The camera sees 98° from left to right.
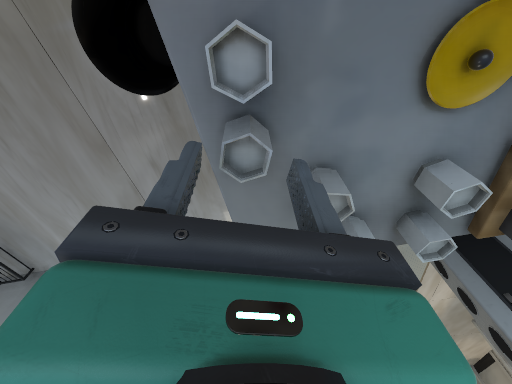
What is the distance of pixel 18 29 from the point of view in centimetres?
71.8

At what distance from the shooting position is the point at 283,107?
0.633 ft

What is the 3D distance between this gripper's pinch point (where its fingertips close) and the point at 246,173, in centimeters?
2.0

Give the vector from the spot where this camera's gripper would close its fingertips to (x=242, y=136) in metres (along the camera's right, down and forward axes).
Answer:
(-0.003, -0.017, -0.007)

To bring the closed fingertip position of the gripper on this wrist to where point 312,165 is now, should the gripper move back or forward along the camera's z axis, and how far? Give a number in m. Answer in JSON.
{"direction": "forward", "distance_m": 0.066}

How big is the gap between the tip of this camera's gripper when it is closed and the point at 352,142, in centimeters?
11.5

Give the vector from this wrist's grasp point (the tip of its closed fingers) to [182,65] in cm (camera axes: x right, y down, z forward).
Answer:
(-5.0, -7.5, 0.8)

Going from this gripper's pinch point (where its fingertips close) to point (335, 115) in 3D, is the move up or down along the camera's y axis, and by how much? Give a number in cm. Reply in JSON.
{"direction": "up", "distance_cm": 4.6}

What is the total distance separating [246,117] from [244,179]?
5.1 centimetres

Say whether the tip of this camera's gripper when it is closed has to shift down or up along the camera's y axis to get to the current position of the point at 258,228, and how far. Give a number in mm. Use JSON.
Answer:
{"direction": "down", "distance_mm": 35}

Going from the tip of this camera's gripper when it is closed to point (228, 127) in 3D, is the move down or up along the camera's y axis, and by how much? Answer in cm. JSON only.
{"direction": "up", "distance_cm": 3.0}

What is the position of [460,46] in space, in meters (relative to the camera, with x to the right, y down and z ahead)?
(0.153, -0.109, 0.167)

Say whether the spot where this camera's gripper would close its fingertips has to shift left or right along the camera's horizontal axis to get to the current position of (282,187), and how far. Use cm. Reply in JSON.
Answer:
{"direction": "right", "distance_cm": 3.6}

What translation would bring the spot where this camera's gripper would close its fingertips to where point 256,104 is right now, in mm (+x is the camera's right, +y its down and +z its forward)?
(7, -53, 27)

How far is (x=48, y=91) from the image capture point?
0.830 m

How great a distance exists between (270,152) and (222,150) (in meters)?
0.035

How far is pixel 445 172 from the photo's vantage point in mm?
210

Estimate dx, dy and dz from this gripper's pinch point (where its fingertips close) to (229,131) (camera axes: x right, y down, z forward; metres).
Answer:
(-0.013, -0.025, 0.007)

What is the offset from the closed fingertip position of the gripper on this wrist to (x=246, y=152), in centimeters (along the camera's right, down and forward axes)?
(-0.1, -0.9, 1.0)

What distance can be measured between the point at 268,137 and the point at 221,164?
44 millimetres
